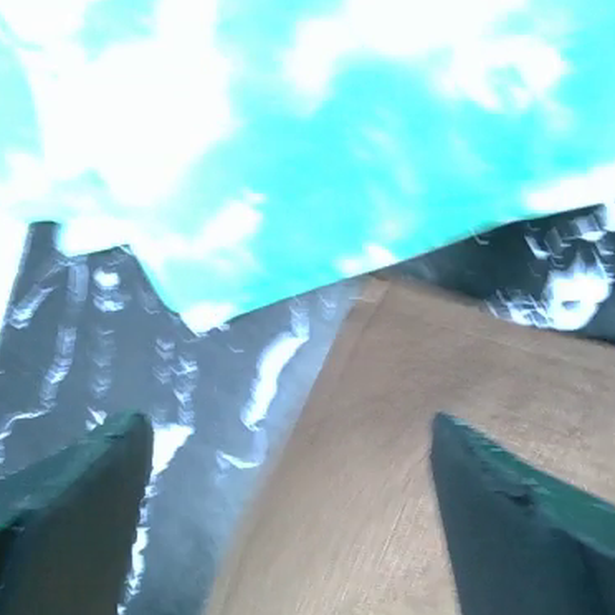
Robot self-check: advance 0.34 metres in gripper direction; still short of the fabric @ (286, 119)? No
Exercise: find the lateral displacement from the fingertips to the fabric @ (286, 119). Left 0.003 metres
